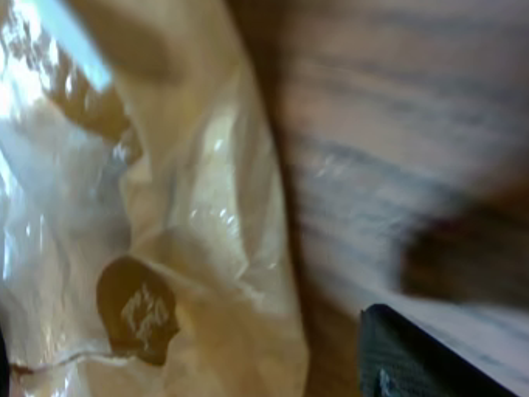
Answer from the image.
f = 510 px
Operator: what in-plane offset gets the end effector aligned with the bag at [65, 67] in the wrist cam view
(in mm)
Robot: The offset is 22 mm to the left and 47 mm up.
